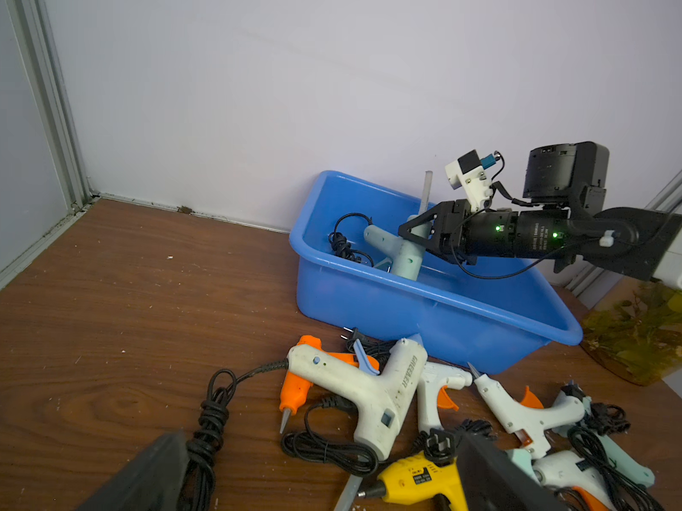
Q1. Lateral offset, tool tip to the big white glue gun at column 381, row 394? (Unit: mm)
A1. right 72

Q2. How far are the pincers' tips from the orange trigger at column 444, row 401? (Unit: mm) Number only.
A2. 338

Q3. From the jaws, how far left or right is the orange glue gun at column 296, row 386? (Unit: mm)
A3. left 21

Q4. Tool tip moves 200 millimetres along its heading. Still short of the big white glue gun at column 381, row 394 afterwards? Reply YES or NO.
A4. NO

Q5. Does the TCP fall short of the orange glue gun at column 296, row 386 after 90 millimetres along its heading? Reply YES or NO.
A5. YES

Q6. What forward advance puts the fingertips level with the storage box at column 481, row 322? (Unit: mm) Number only.
A6. 244

Q7. How far do I need to slide sideways to line up with the storage box at column 481, row 322? (Unit: mm)
A7. right 215

